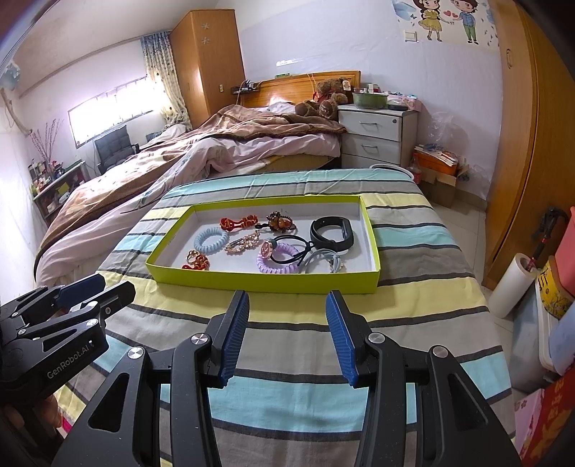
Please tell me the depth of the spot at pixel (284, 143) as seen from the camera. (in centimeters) around 100.9 cm
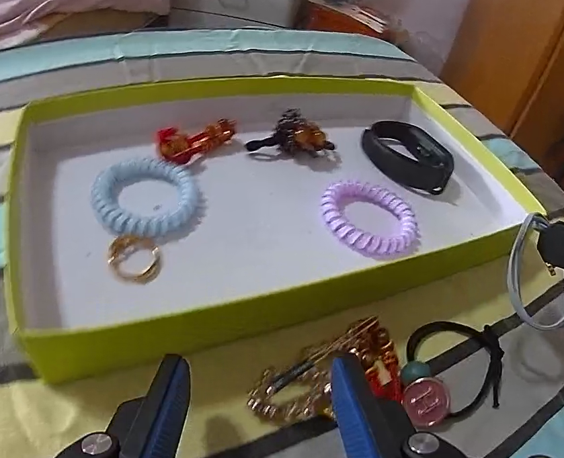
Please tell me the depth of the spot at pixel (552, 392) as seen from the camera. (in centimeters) around 16.8 cm
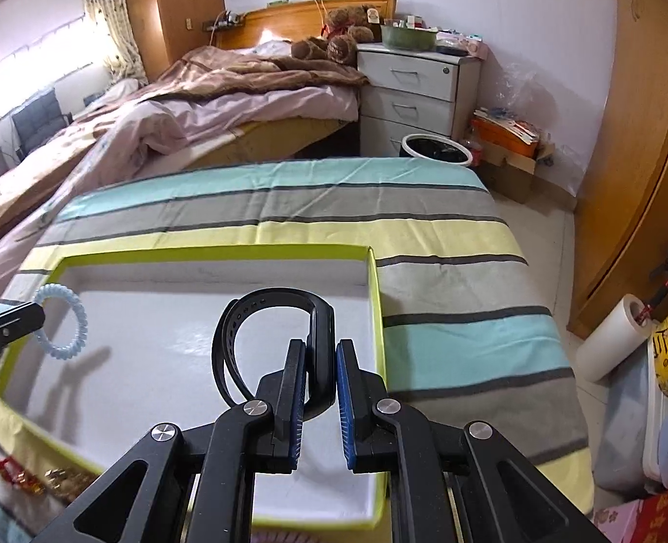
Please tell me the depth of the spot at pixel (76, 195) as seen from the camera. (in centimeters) around 44.5 cm
